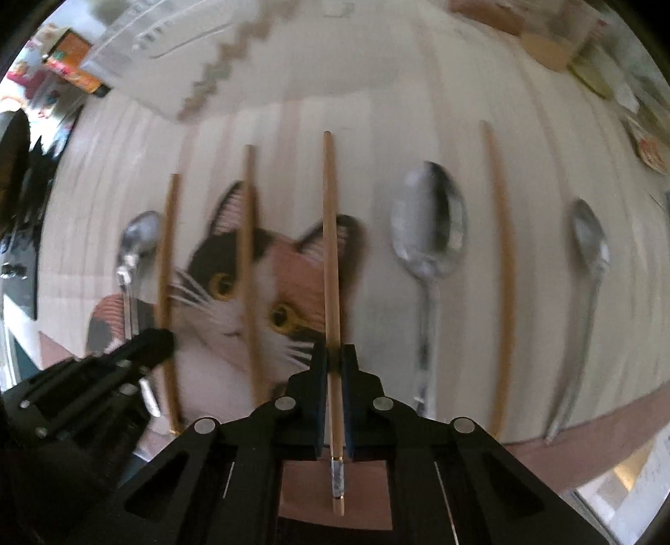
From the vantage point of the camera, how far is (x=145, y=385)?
0.452 feet

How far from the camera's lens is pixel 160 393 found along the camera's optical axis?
0.14 meters

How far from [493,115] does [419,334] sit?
141 mm

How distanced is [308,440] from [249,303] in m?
0.09

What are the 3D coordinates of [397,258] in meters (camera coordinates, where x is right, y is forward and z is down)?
(0.030, 0.122, -0.007)

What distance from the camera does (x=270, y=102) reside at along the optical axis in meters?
0.14

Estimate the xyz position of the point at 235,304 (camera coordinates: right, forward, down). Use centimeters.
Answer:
(-5.4, 13.3, 1.7)

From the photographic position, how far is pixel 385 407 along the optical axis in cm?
7.0

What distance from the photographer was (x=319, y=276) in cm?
12.7

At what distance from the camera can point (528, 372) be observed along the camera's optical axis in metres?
0.10

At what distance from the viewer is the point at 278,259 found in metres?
0.13

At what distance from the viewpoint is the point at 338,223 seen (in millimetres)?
128

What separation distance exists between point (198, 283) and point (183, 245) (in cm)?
2.8

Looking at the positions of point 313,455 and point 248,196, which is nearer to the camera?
point 313,455

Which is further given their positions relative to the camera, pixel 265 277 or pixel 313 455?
pixel 265 277

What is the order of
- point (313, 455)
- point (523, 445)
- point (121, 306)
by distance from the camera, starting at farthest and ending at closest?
point (121, 306), point (523, 445), point (313, 455)
